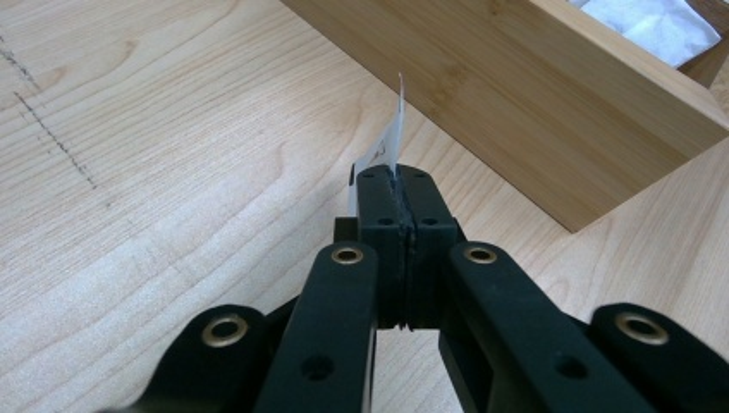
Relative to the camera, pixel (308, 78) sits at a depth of 193mm.
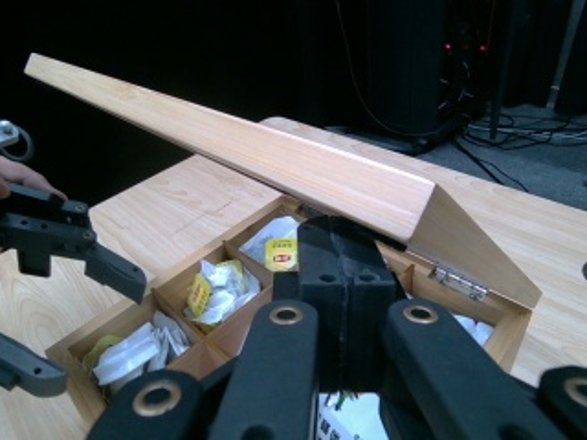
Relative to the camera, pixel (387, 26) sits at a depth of 1515mm.
